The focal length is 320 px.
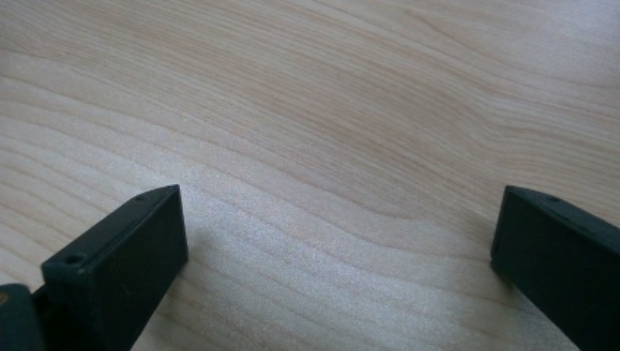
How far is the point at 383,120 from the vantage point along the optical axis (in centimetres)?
12.4

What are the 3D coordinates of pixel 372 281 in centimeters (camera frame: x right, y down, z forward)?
(2.0, 3.3, 9.9)

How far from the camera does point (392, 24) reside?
14.7cm

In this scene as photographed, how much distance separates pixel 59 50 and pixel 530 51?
0.210 meters

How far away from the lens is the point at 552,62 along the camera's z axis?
137 millimetres

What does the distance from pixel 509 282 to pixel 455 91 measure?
2.97 inches

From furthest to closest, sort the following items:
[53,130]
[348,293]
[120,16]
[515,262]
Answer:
[120,16] → [53,130] → [348,293] → [515,262]

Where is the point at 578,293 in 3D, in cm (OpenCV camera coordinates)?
(5.3, 2.3, 6.2)

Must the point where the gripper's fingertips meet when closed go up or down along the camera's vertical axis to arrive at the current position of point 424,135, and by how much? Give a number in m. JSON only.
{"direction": "up", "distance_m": 0.022}

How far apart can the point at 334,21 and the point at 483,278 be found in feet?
0.403

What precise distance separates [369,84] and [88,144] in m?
0.113

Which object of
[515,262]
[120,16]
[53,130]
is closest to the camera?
[515,262]

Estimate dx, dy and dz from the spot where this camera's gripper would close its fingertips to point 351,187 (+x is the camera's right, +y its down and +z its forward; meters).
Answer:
(0.006, -0.002, 0.000)

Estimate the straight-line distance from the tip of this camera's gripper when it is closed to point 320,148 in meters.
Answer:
0.018

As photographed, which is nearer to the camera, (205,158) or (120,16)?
(205,158)

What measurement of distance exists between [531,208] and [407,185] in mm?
44

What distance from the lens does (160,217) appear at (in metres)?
0.073

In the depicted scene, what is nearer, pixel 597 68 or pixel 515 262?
pixel 515 262

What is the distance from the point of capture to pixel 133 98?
0.129m

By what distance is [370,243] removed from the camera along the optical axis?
0.104 metres

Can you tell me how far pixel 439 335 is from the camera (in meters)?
0.093

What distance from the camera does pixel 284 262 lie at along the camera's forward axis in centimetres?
10.2

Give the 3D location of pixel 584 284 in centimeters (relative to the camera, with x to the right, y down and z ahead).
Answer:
(5.3, 2.1, 6.1)

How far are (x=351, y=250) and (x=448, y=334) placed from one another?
0.120 feet

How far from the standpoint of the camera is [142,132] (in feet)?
0.401

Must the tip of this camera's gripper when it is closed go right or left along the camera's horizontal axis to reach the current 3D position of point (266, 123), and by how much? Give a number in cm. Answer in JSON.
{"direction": "left", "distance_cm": 2.5}

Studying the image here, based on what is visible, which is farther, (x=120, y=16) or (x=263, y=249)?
(x=120, y=16)
